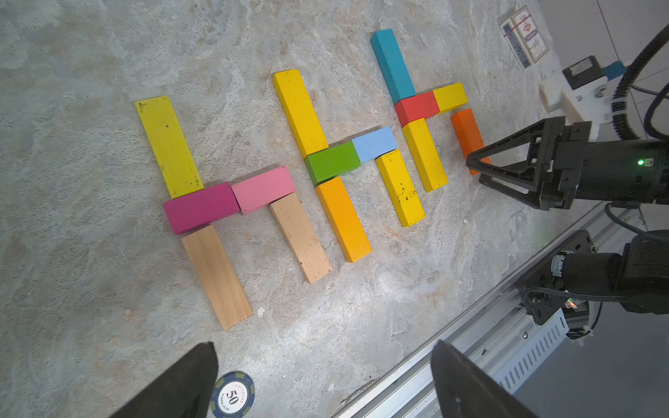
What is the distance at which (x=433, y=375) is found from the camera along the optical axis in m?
0.095

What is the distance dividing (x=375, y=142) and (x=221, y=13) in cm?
21.4

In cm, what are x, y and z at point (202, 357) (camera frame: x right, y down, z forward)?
(-4.2, 4.5, 8.1)

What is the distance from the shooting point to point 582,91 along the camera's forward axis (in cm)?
26.8

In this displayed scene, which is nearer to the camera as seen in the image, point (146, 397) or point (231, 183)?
point (146, 397)

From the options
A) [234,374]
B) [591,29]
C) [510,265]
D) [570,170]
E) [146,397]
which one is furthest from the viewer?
[591,29]

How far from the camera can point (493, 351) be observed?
312mm

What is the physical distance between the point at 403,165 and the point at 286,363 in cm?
25.4

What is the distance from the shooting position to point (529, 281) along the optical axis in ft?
1.132

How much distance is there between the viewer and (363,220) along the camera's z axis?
284mm

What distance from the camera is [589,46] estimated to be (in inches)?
18.42

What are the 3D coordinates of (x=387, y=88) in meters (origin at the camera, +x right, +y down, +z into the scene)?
(0.085, -0.166, 0.317)

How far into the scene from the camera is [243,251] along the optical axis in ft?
0.769

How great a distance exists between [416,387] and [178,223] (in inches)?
12.19

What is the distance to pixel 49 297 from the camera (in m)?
0.183

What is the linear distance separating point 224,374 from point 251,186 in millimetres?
169

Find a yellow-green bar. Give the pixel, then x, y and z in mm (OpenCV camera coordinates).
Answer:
[168,145], at (-147, -65, 219)

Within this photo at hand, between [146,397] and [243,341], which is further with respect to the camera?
[243,341]
